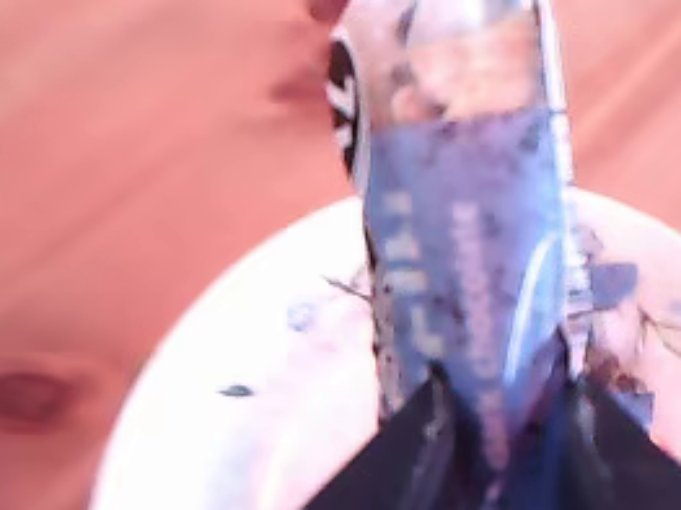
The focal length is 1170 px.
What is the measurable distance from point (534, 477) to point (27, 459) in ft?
0.741

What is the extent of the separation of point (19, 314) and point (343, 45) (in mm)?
228

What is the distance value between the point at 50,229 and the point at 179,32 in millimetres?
75

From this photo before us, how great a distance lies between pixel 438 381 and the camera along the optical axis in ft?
0.423

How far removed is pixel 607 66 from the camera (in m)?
0.381

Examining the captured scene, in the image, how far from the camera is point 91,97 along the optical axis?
1.200 feet

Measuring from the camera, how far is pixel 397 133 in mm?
128

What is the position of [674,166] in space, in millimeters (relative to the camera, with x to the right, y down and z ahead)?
(108, -28, 368)

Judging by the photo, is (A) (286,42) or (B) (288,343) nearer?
(B) (288,343)

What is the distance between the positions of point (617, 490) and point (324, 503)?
0.082ft

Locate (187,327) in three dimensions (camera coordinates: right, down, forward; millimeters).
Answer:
(-38, 18, 302)

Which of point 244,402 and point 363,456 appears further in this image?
point 244,402

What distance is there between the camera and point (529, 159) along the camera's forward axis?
126 millimetres

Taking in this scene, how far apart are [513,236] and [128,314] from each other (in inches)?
9.10

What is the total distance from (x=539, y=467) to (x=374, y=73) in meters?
0.047

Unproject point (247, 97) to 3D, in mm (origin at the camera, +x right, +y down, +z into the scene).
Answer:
(-29, -49, 369)

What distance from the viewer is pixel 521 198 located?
125 mm

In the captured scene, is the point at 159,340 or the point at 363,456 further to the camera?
the point at 159,340

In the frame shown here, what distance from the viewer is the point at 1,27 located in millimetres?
372

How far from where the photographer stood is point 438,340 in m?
0.127

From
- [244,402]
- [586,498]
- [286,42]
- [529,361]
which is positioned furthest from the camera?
[286,42]

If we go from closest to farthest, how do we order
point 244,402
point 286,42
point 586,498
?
point 586,498
point 244,402
point 286,42

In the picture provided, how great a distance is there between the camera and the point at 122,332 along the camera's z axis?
340mm
